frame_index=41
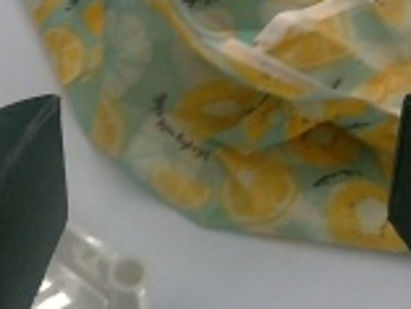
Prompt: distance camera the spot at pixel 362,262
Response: Approximately 29 cm.

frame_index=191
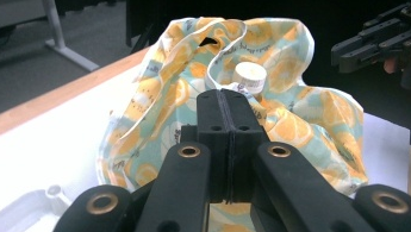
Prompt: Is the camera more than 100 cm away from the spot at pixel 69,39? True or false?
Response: True.

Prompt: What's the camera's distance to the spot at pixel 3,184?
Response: Approximately 30 cm.

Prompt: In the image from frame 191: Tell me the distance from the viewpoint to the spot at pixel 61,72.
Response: Approximately 161 cm.

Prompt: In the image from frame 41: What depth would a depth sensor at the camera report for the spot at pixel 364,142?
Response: Approximately 29 cm.

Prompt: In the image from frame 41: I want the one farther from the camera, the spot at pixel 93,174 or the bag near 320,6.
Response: The spot at pixel 93,174.

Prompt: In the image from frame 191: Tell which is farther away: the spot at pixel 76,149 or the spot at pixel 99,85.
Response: The spot at pixel 99,85.

